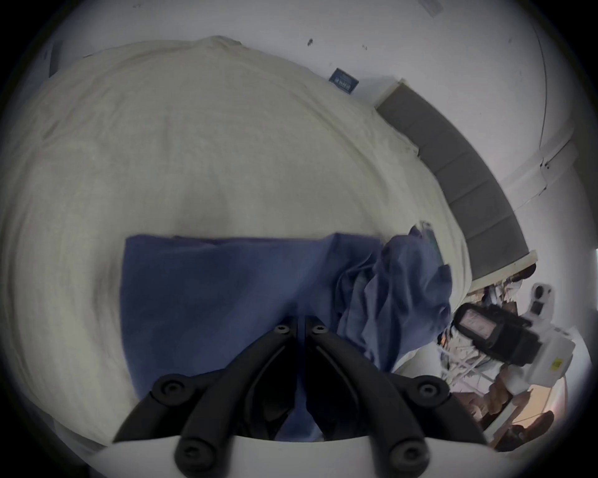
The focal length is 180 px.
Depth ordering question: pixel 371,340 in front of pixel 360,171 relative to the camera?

Yes

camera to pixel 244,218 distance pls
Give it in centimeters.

It's 15.4 centimetres away.

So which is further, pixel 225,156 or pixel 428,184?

Farther: pixel 428,184

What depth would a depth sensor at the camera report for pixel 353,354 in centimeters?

The camera is 6.5 centimetres from pixel 353,354.

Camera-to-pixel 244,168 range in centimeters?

17.7 centimetres.

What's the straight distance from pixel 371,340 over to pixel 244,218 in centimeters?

It's about 16.2 centimetres.

